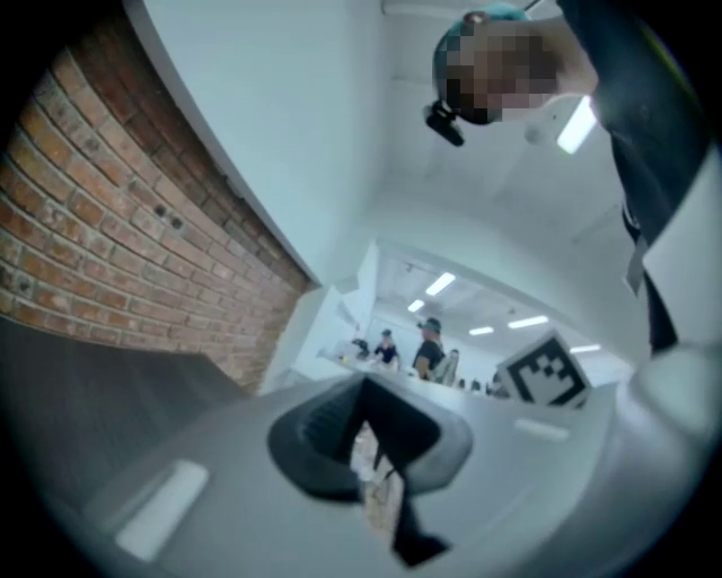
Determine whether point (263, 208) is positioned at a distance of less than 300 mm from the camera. no
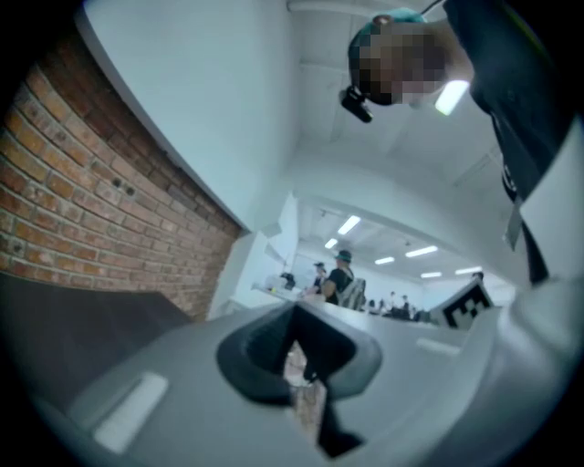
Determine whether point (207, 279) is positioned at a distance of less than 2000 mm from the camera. yes
